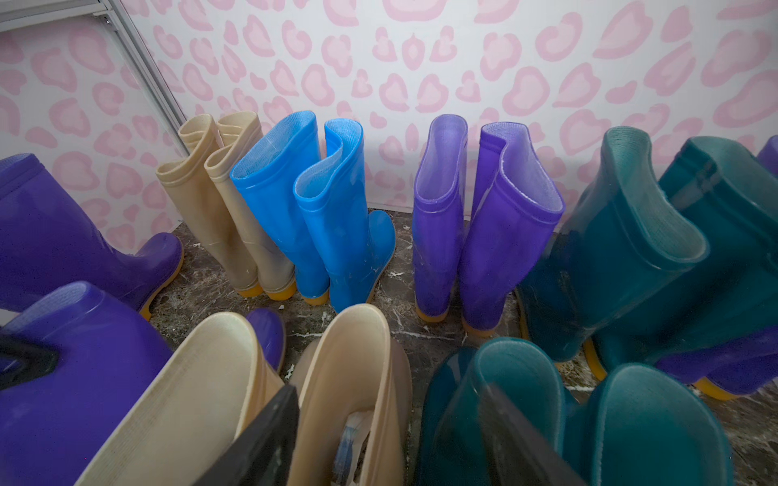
what correction lines the end effector up with the purple rain boot at 439,188? horizontal and vertical
Answer:
Right by 4.8 cm, then up by 1.7 cm.
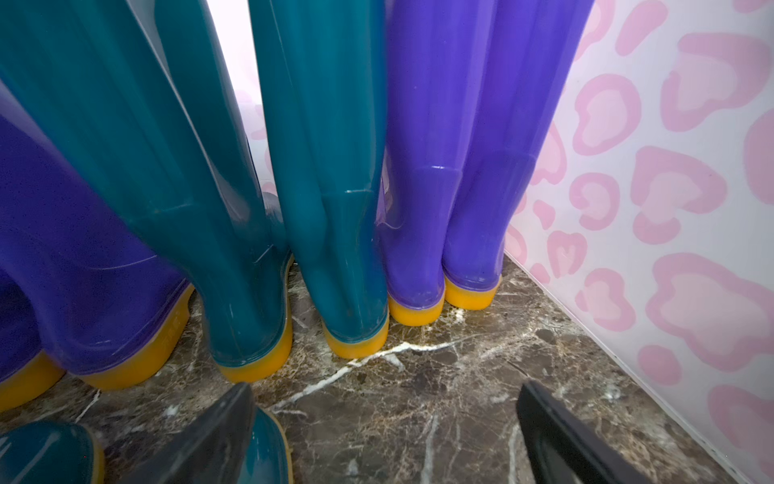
what correction lines the end effector up with the purple rain boot at 538,27? horizontal and vertical
Answer:
Right by 7.7 cm, then up by 11.8 cm.
